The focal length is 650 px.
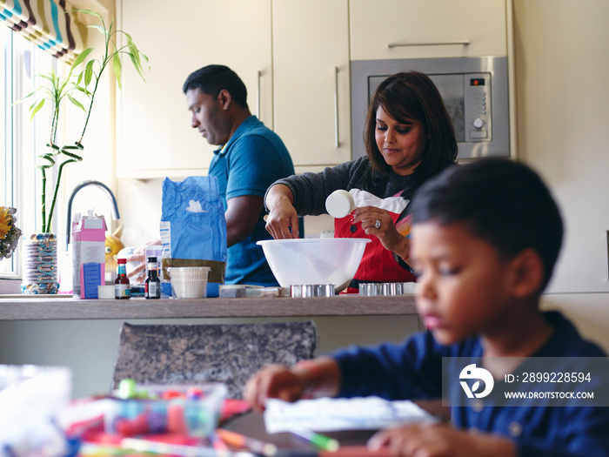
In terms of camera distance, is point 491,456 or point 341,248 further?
point 341,248

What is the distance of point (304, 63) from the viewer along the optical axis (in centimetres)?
282

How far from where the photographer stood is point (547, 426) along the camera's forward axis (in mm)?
633

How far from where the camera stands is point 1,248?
158cm

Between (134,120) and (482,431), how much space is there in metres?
2.50

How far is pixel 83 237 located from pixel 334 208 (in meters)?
0.51

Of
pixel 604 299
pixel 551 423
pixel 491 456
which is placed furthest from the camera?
pixel 604 299

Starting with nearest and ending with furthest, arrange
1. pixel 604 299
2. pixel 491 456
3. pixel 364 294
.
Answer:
pixel 491 456 < pixel 364 294 < pixel 604 299

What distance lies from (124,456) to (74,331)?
791mm

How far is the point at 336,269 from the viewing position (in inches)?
51.0

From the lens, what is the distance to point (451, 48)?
9.12ft

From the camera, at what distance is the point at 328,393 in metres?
0.76

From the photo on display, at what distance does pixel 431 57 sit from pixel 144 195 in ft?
4.78

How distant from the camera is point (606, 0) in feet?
9.32

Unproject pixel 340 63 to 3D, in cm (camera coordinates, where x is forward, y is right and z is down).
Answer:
(281, 16, -71)

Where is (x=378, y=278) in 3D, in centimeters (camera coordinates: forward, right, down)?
(162, 18, 12)

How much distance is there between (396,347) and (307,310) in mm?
280

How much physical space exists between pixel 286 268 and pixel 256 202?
511mm

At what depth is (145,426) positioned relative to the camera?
555 millimetres

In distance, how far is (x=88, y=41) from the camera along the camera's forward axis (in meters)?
2.97

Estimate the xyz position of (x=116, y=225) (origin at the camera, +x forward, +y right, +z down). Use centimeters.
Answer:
(304, -88, -2)

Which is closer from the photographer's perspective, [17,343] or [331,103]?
[17,343]

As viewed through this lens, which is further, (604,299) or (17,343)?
(604,299)
